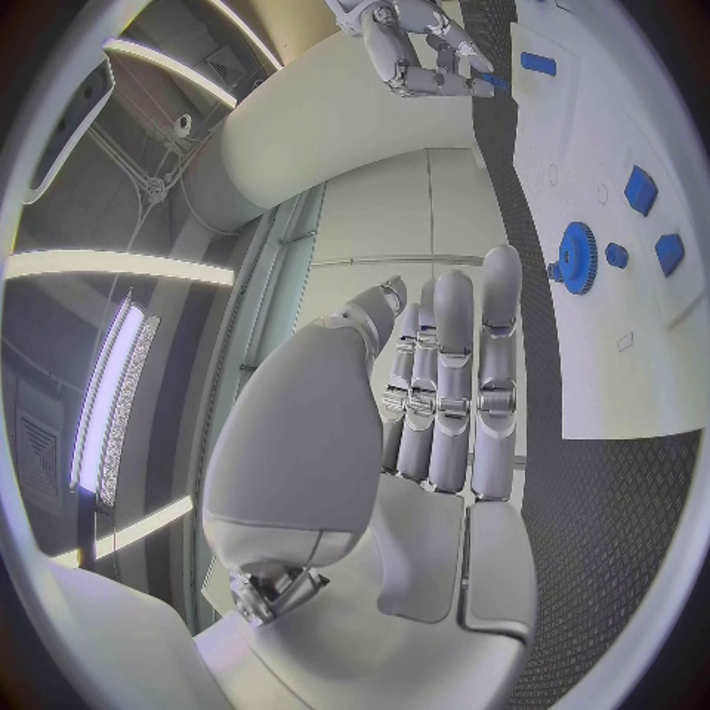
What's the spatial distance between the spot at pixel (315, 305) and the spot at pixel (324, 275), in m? About 0.169 meters
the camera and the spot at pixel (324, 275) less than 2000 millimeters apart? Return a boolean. True
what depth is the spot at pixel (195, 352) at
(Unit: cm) About 163.6 centimeters
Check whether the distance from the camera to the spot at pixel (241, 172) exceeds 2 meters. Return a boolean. False
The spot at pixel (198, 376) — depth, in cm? About 154.5 centimeters
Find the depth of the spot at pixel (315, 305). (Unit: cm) About 121.3 centimeters
